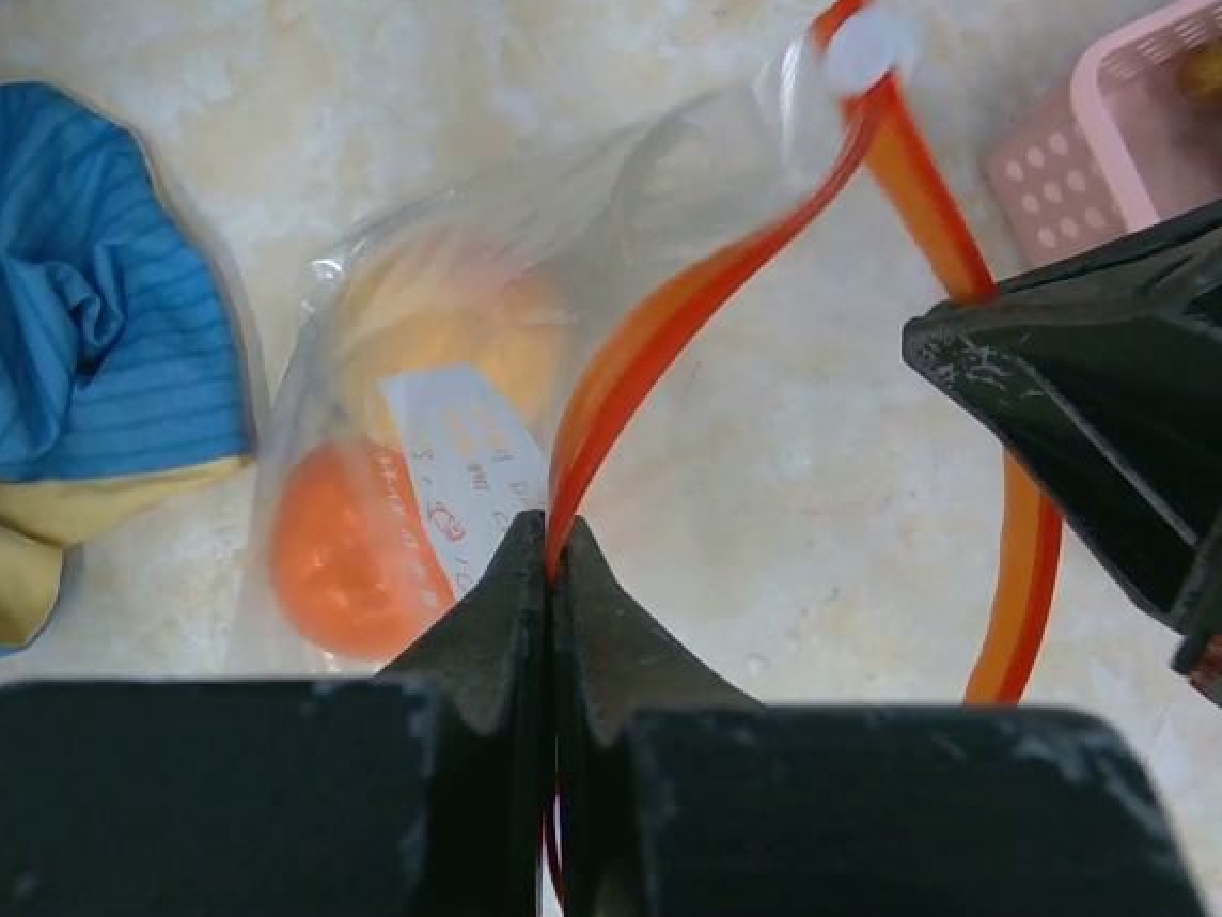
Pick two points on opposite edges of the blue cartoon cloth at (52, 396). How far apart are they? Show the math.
Physical size: about 20.8 cm
Opposite edges: (52, 90), (52, 608)
Size in pixels = 608 - 90 = 518 px
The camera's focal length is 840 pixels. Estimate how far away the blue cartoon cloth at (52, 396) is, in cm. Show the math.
Depth = focal length * physical size / size in pixels = 840 * 20.8 / 518 = 33.7 cm
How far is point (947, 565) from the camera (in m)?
0.347
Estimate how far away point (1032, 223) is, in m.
0.330
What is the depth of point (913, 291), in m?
0.349
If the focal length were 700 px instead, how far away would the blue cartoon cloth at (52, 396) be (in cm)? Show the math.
Depth = focal length * physical size / size in pixels = 700 * 20.8 / 518 = 28.1 cm
